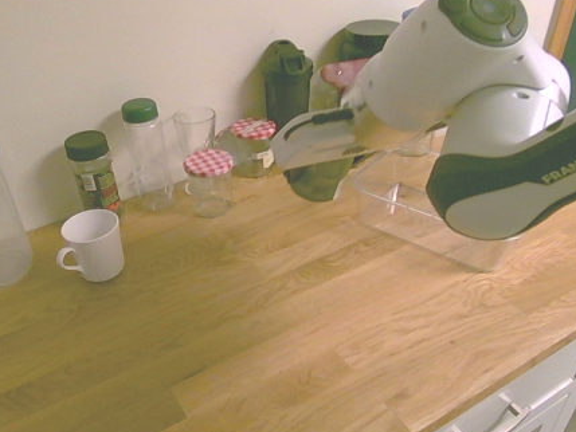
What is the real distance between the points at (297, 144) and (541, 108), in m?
0.23
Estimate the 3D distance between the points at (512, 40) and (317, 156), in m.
0.24
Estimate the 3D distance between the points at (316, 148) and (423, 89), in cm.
14.3
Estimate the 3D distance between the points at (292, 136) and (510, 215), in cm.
22.7
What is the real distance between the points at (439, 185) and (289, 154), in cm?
17.6
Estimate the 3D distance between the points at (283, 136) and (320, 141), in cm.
4.4
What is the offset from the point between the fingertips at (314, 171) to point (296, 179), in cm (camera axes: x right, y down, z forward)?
-2.9, 1.5, -3.4
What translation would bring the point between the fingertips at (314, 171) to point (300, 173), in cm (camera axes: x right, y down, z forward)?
-2.6, 1.0, -5.5
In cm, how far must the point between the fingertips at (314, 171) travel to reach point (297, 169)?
7.3
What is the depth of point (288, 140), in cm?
57.0
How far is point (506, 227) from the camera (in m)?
0.44
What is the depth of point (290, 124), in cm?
56.1
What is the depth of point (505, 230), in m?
0.45
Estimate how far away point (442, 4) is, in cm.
41.6
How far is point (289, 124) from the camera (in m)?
0.56
